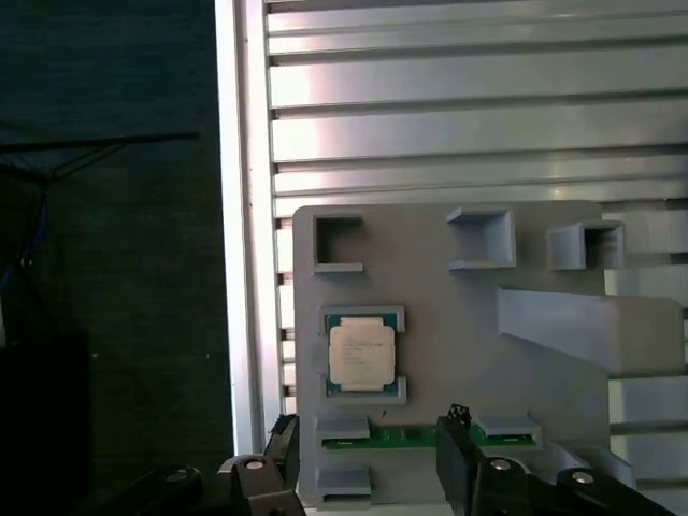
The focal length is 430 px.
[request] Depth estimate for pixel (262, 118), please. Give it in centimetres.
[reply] Depth: 30.9cm.
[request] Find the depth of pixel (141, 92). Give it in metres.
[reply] I'd say 1.169m.
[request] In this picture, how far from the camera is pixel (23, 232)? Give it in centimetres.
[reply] 107.8cm, roughly.
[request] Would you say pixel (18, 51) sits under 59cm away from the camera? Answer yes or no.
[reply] no
